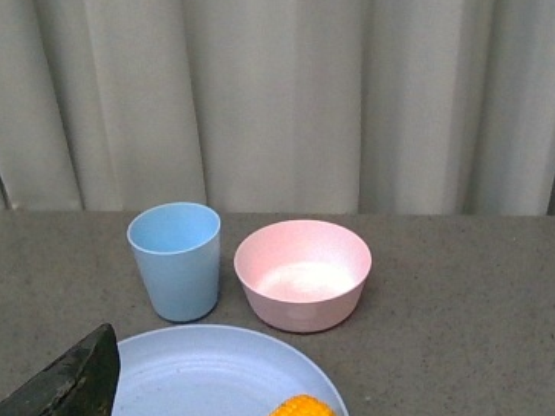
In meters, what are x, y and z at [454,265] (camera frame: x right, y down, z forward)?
(0.174, 0.056, 0.589)

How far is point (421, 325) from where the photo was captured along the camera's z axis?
0.517 m

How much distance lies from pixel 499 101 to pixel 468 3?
0.122m

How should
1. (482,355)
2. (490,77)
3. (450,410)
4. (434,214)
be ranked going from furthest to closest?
(434,214)
(490,77)
(482,355)
(450,410)

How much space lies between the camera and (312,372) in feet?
1.435

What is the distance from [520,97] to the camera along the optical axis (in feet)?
2.012

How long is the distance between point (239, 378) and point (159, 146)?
28.0cm

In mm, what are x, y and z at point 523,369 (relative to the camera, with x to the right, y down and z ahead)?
(194, 127, 469)

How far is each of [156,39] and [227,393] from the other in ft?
1.084

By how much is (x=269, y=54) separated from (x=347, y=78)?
8.2 cm

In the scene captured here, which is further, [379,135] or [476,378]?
[379,135]

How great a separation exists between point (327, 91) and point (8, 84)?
314 millimetres

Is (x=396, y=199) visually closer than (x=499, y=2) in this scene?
No

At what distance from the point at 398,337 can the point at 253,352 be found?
125 mm

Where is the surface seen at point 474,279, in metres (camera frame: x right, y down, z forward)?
(0.187, 0.067, 0.569)

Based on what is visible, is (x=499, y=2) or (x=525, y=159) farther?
(x=525, y=159)

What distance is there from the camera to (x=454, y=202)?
0.681 metres

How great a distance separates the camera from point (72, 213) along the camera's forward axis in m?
0.695

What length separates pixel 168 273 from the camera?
0.499 meters

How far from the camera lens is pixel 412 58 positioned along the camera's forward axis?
59.3 cm

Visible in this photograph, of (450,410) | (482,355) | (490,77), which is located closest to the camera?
(450,410)

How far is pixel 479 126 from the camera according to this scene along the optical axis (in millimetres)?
657

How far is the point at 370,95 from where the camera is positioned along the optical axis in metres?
0.635
